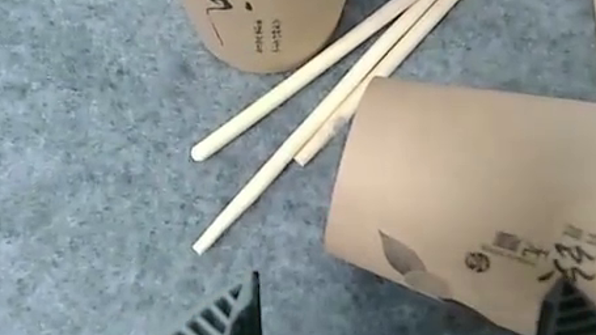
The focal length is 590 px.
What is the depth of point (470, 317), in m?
0.178
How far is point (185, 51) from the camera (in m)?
0.194
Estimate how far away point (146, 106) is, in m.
0.189
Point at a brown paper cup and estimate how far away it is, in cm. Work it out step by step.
Pixel: (474, 196)
Endpoints: (526, 334), (549, 98)
Span in the image = sqrt((549 - 526)^2 + (334 - 98)^2) = 237 px
Actual span ≈ 5.5 cm
Depth = focal length * actual span / span in the image = 590 * 5.5 / 237 = 13.7 cm
